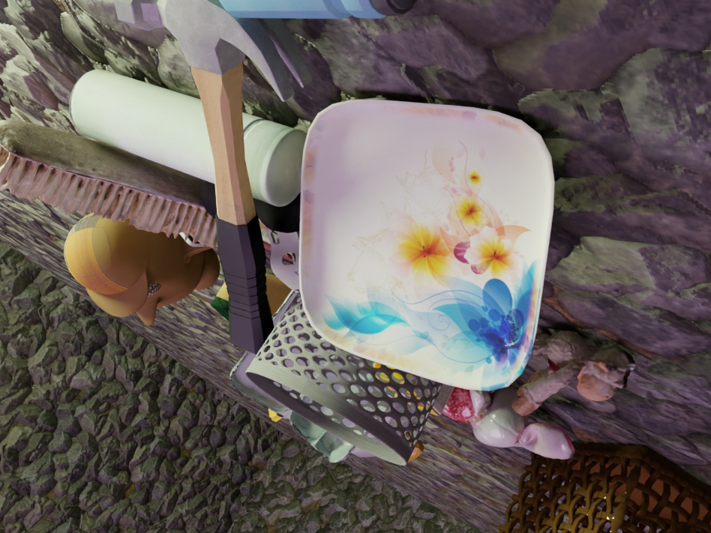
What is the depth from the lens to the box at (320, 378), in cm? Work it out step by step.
Edges: (269, 334), (416, 442)
Physical size parallel to the image plane ≈ 22.3 cm
Size in pixels = √((416 − 269)² + (442 − 334)²) = 182 px
Focal length ≈ 690 px
Depth = focal length × physical size / size in pixels = 690 × 22.3 / 182 = 84.5 cm
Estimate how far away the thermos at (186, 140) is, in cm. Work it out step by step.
Edges: (70, 95), (300, 173)
Physical size parallel to the image plane ≈ 21.4 cm
Size in pixels = √((300 − 70)² + (173 − 95)²) = 243 px
Depth = focal length × physical size / size in pixels = 690 × 21.4 / 243 = 60.8 cm
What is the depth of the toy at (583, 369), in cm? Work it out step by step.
Edges: (519, 387), (625, 386)
Physical size parallel to the image plane ≈ 9.8 cm
Size in pixels = √((625 − 519)² + (387 − 386)²) = 106 px
Depth = focal length × physical size / size in pixels = 690 × 9.8 / 106 = 63.8 cm
